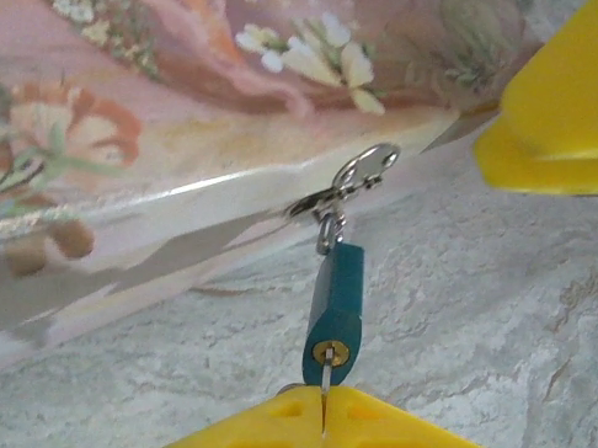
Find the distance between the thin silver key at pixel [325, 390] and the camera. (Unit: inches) Around 3.5 inches
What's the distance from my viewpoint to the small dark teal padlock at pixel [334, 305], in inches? Around 3.8 inches
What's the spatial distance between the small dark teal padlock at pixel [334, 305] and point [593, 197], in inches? Around 12.5 inches
